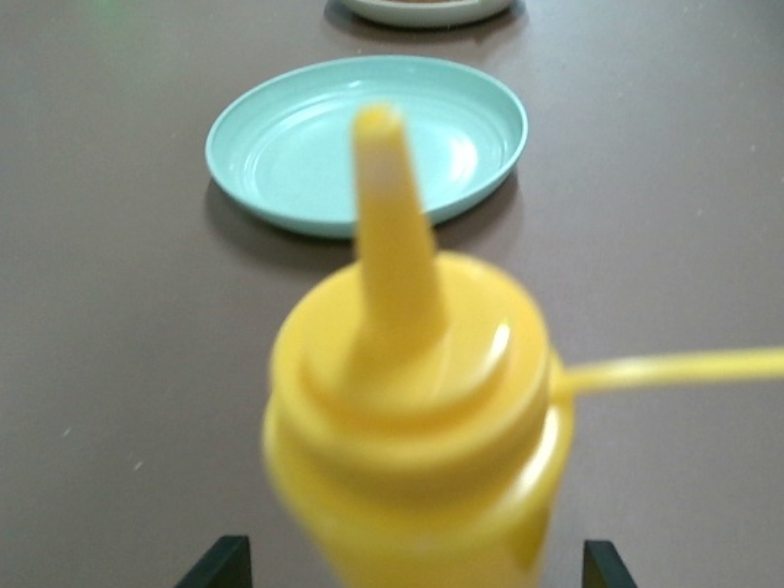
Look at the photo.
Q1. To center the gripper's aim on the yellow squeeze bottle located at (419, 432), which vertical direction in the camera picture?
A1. Direction: up.

